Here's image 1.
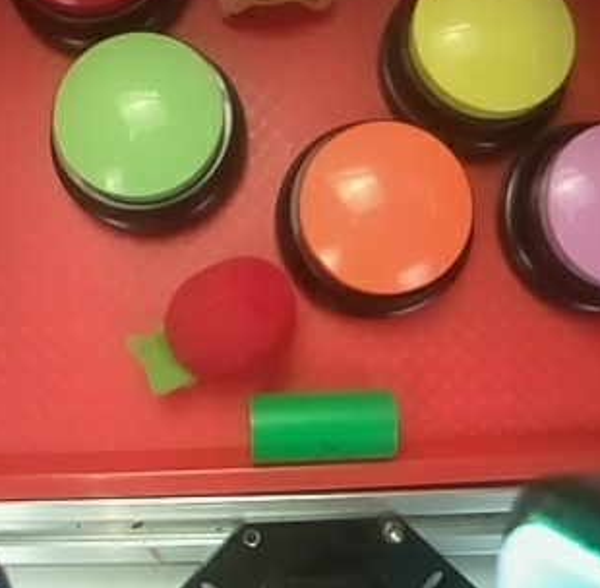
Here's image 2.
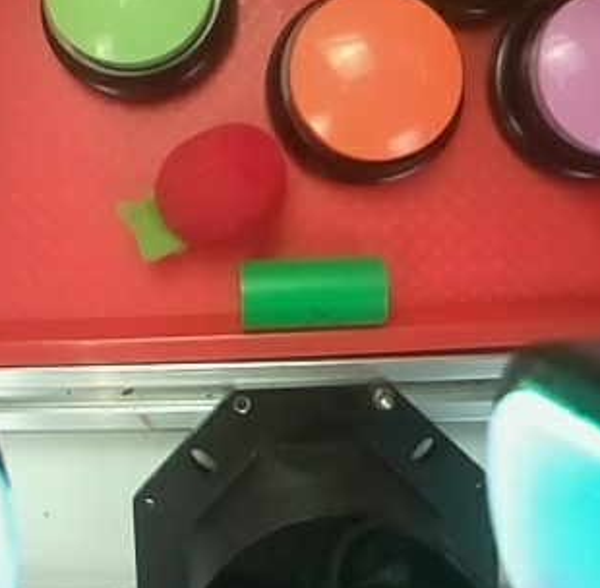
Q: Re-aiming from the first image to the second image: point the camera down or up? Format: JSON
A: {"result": "down"}
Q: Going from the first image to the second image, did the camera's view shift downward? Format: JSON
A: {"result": "yes"}
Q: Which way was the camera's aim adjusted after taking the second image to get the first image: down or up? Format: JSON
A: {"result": "up"}
